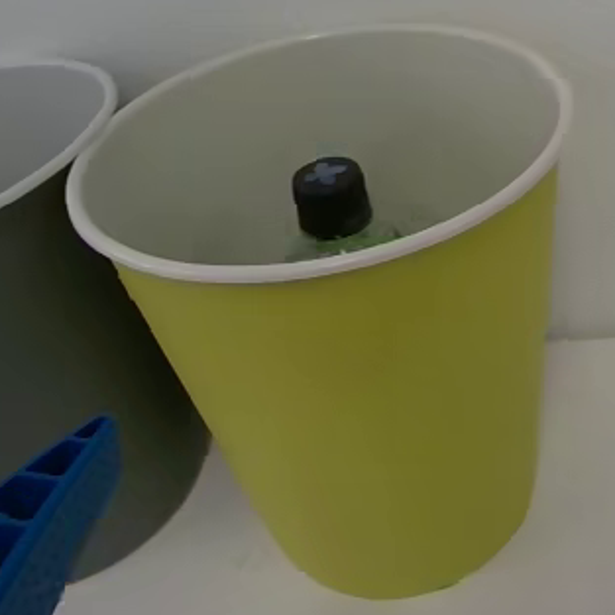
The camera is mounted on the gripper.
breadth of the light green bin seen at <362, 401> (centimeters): 17.5
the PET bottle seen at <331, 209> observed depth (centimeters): 30.1
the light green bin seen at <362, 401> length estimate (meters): 0.273
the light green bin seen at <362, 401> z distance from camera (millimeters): 284
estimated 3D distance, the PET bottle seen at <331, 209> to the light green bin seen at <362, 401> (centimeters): 7.4
